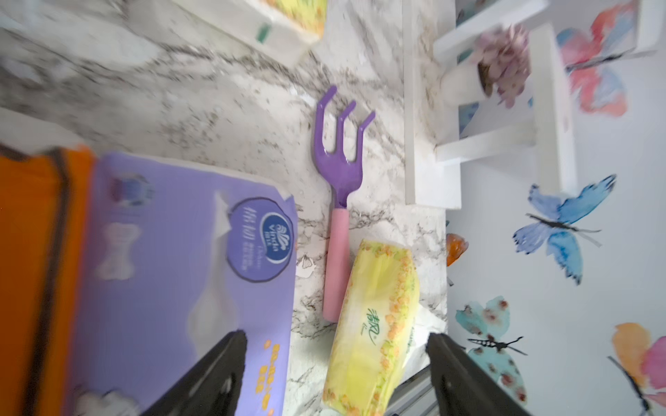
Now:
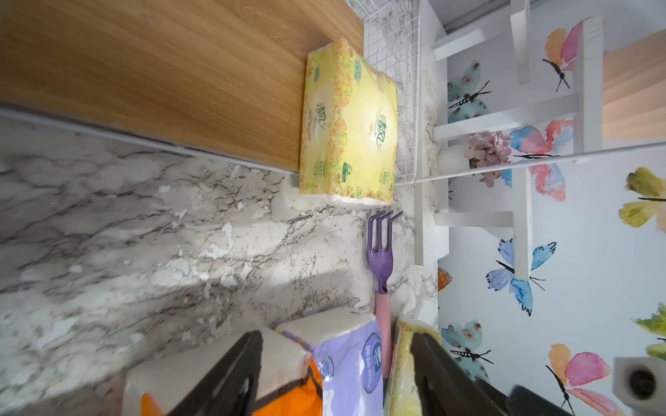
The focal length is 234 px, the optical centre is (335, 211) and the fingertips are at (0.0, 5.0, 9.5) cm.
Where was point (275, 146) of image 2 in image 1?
out of view
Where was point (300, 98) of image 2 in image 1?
out of view
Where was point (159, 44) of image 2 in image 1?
out of view
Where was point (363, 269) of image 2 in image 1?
[309, 171]
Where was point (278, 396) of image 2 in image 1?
out of view
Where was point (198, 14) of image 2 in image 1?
out of view
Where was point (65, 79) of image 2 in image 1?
out of view
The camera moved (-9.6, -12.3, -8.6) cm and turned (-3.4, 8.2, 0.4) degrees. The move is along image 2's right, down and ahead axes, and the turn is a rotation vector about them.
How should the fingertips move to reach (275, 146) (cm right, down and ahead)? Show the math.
Match in image 1: out of view, so can't triangulate
Estimated depth: about 19.4 cm
Right of the camera: about -5.0 cm
Down from the camera: about -5.1 cm
Offset = (right, down, depth) - fingertips = (-5.0, -5.1, 19.4) - (0.0, 5.0, 9.5) = (-5.0, -10.1, 9.9) cm
Between the fingers? no
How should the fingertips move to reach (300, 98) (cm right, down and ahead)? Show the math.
Match in image 1: out of view, so can't triangulate
Estimated depth: about 21.4 cm
Right of the camera: about -3.2 cm
Down from the camera: about -9.8 cm
Offset = (right, down, depth) - fingertips = (-3.2, -9.8, 21.4) - (0.0, 5.0, 9.5) = (-3.2, -14.8, 11.9) cm
Between the fingers? no
